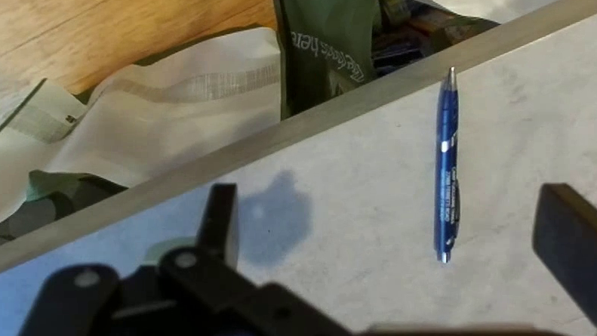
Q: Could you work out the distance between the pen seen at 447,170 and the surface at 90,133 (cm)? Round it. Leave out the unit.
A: 56
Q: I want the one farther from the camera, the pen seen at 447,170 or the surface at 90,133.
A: surface at 90,133
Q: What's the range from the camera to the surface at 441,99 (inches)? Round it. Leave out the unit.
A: 15
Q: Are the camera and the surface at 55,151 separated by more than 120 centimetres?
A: nope
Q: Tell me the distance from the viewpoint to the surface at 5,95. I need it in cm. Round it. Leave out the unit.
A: 117
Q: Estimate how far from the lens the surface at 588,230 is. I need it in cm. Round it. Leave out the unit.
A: 13
